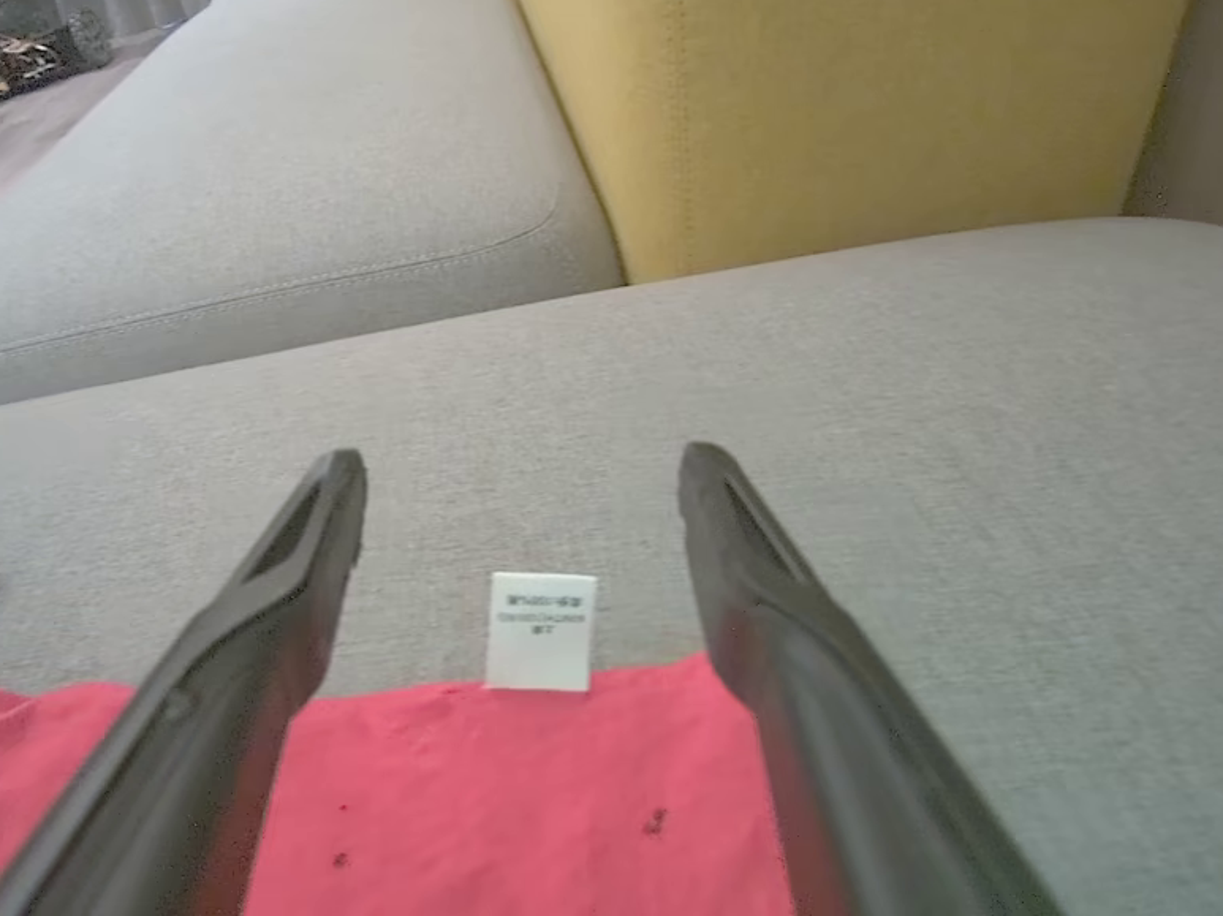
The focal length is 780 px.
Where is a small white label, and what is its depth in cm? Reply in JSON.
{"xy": [540, 632], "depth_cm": 20.5}
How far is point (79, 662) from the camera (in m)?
0.24
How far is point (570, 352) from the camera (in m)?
0.34
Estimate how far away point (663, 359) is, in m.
0.32
